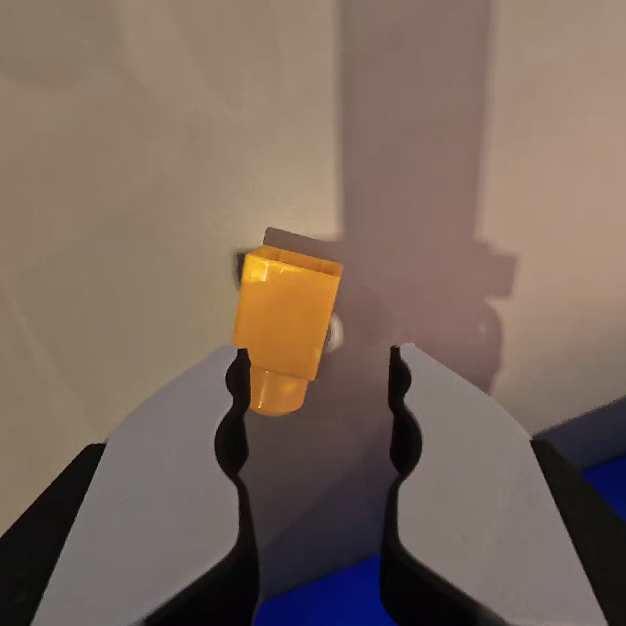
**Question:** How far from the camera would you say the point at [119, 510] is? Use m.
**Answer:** 0.076

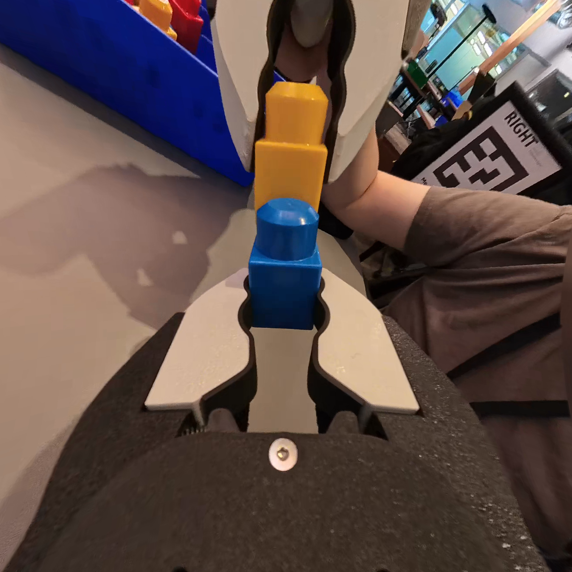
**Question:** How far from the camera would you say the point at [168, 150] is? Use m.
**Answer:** 0.287

